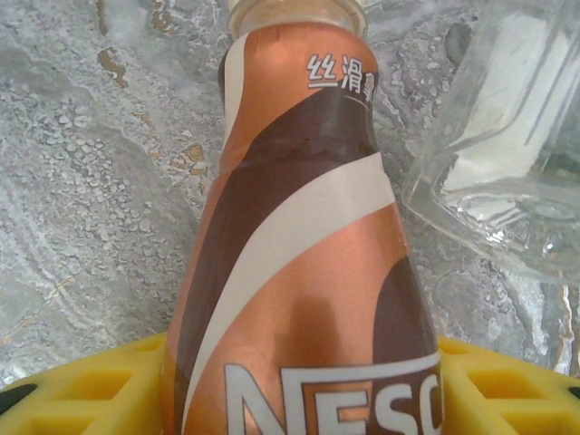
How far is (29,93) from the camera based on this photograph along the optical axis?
0.10 m

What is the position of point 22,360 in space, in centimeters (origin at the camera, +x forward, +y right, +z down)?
(9.2, -7.1, 3.7)

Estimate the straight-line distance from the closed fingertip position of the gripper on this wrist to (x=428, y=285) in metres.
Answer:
0.05

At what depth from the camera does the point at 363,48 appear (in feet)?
0.26

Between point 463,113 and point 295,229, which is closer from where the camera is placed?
point 295,229

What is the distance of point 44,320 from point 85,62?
0.07 metres

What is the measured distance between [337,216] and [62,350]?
0.08m

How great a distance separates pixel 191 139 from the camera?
0.338 ft

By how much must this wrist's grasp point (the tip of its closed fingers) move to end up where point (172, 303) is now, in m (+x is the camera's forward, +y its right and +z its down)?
(0.007, -0.036, -0.011)

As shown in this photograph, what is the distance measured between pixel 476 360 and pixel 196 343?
0.183 ft

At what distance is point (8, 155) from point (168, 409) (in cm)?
8.0

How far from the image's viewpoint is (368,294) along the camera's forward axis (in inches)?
2.38

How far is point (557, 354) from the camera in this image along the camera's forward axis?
12.1cm

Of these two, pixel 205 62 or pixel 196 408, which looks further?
pixel 205 62

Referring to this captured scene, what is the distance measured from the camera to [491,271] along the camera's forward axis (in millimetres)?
118

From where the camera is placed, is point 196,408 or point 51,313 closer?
point 196,408

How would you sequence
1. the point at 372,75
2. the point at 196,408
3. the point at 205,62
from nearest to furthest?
the point at 196,408, the point at 372,75, the point at 205,62

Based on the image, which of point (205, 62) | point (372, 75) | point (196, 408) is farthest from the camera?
point (205, 62)

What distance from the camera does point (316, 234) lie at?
6.2 cm

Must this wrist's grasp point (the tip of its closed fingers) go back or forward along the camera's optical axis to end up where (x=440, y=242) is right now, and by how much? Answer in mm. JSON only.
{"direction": "forward", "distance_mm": 23}

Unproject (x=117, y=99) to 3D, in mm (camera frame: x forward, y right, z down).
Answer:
(100, -50, -34)

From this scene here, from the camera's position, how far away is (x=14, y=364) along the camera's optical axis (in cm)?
9.2

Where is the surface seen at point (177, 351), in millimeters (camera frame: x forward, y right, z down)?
(65, -21, 24)

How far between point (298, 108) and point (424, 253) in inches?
2.70

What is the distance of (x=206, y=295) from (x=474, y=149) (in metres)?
0.10

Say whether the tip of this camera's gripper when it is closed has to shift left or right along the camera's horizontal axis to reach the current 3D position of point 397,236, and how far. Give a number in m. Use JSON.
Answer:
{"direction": "right", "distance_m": 0.019}

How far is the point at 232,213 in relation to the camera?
6.6 cm
